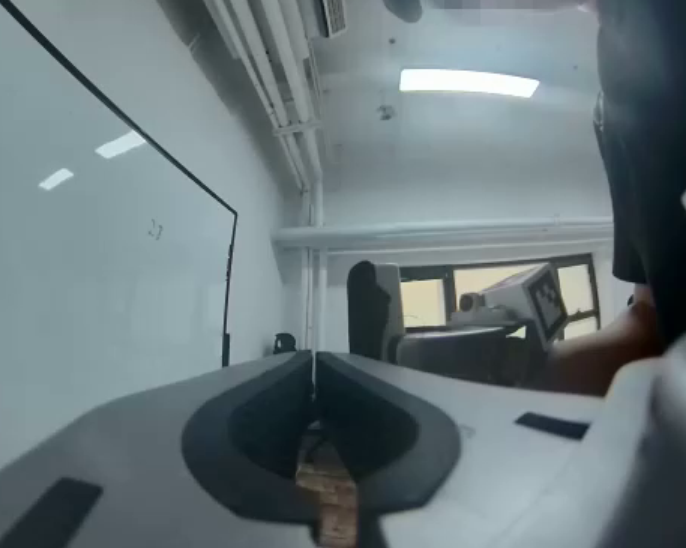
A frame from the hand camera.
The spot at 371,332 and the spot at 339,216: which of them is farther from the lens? The spot at 339,216.
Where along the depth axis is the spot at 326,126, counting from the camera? 2.39 m.
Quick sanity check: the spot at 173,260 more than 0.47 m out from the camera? Yes.
